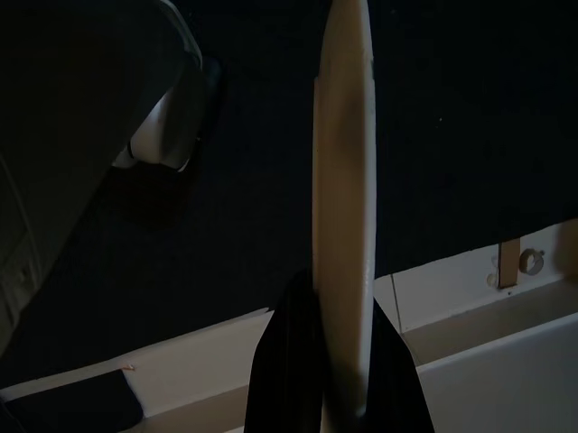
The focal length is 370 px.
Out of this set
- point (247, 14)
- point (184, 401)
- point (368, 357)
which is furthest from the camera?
point (184, 401)

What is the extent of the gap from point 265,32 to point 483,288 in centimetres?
61.8

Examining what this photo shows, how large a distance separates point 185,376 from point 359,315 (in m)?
0.731

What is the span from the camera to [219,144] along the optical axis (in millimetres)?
559

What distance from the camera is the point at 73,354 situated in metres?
0.649

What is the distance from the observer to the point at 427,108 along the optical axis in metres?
0.586

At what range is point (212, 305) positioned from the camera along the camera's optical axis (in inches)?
25.40

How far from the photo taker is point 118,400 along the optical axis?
69.5 cm

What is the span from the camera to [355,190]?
65 mm

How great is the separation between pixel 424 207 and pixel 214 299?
0.404 meters

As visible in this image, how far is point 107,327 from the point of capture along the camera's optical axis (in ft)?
2.087

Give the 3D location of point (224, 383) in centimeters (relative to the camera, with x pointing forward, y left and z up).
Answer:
(71.1, 12.8, -33.7)

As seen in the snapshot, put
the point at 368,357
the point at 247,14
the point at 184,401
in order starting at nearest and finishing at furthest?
1. the point at 368,357
2. the point at 247,14
3. the point at 184,401

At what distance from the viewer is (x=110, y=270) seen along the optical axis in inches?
23.65

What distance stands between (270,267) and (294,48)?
1.163 ft

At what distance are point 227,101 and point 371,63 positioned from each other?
506 mm

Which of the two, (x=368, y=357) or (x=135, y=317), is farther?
(x=135, y=317)

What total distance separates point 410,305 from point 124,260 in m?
0.529

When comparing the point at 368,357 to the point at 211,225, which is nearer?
the point at 368,357

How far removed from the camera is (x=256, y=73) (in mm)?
535

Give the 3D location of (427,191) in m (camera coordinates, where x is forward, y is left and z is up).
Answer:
(0.631, -0.239, 0.035)

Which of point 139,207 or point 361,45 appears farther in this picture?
point 139,207

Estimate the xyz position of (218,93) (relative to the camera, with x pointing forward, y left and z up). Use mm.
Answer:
(536, 106, 175)
